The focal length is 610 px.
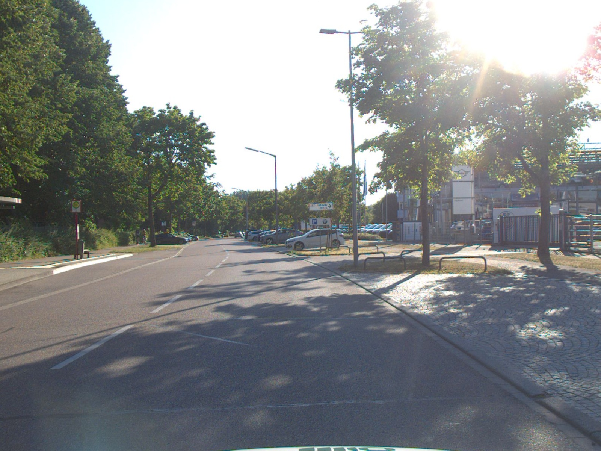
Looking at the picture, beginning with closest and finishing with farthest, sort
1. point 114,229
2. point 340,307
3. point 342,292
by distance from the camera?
point 340,307 → point 342,292 → point 114,229

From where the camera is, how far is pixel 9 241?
30.4 metres

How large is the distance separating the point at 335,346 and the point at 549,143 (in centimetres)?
1655

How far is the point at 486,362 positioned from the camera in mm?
6934

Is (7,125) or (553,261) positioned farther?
(7,125)

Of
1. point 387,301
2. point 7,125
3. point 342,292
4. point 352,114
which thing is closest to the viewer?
point 387,301

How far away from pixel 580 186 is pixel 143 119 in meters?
43.6

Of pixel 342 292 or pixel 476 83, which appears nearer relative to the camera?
pixel 342 292

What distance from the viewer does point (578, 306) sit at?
1058cm

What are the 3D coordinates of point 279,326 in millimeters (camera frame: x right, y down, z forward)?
(-329, 1512, 9544)

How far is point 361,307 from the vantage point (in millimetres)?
11844

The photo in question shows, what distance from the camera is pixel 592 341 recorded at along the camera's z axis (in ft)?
24.5

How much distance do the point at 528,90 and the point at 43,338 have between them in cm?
1807

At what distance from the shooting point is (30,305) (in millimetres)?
14009

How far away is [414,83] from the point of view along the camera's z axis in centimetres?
2186

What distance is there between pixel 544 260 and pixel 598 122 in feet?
16.9

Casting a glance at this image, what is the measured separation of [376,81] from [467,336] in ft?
40.8

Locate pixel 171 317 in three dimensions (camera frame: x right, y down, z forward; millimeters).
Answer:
(-2244, 1519, 10599)

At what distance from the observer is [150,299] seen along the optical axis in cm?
1380

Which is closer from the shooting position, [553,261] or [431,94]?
[431,94]

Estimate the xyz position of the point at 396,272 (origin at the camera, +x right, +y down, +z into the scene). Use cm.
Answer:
(317, 148, 2006)

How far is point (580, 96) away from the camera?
21.7 metres

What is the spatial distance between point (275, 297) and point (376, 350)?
609cm
